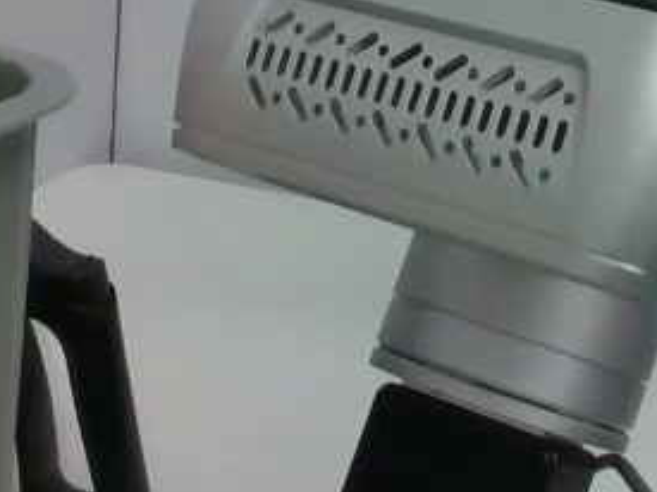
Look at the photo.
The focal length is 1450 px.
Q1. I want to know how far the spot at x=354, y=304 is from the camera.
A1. 73.1 centimeters.

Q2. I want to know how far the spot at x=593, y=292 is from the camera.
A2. 25.1 centimeters.

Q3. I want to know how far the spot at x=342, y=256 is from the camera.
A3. 79.5 centimeters.

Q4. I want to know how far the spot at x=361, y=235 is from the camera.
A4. 83.1 centimeters.

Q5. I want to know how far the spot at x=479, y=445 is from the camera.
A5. 26.5 centimeters.

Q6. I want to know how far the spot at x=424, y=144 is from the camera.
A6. 25.2 centimeters.

